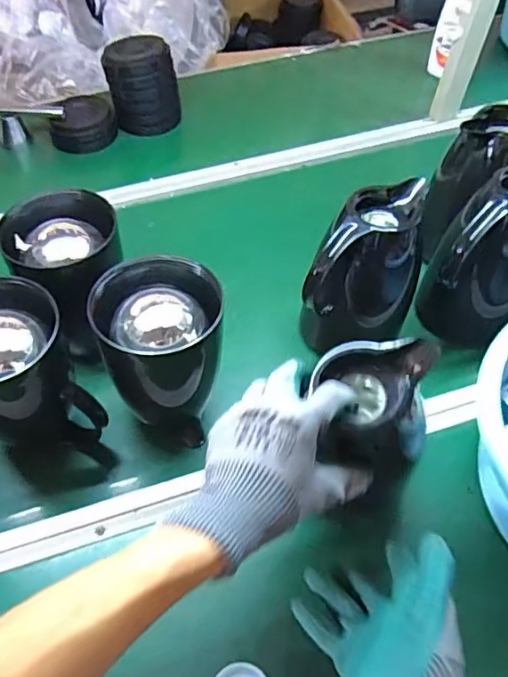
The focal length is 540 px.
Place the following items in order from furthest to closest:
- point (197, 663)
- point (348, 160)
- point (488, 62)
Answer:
point (488, 62) → point (348, 160) → point (197, 663)

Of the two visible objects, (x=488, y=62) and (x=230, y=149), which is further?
(x=488, y=62)

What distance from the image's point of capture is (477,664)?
0.531 m

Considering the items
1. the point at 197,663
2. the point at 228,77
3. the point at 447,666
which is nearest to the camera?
the point at 447,666

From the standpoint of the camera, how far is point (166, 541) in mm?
331

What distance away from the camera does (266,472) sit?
0.365 meters

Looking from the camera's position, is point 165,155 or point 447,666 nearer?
point 447,666

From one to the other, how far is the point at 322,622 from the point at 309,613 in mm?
14

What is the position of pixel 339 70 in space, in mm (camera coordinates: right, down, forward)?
(155, -499, 1093)

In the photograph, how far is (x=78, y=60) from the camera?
1.499 m

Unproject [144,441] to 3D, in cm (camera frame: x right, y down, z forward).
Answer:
(-13.1, 12.4, 62.2)

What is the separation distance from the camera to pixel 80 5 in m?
1.566

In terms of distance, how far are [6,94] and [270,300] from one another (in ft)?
3.535

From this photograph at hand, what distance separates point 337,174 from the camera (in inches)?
36.76

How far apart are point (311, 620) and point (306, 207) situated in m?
0.677

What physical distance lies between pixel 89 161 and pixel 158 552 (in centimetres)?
91.4

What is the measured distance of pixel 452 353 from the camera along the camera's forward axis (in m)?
0.731

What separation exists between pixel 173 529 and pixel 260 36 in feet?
6.065

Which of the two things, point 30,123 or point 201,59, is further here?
point 201,59

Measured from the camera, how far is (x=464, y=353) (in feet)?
2.370

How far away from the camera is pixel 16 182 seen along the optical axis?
39.79 inches

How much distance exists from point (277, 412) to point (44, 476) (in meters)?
0.358

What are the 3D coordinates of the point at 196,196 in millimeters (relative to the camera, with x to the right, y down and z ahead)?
(-97, -229, 899)
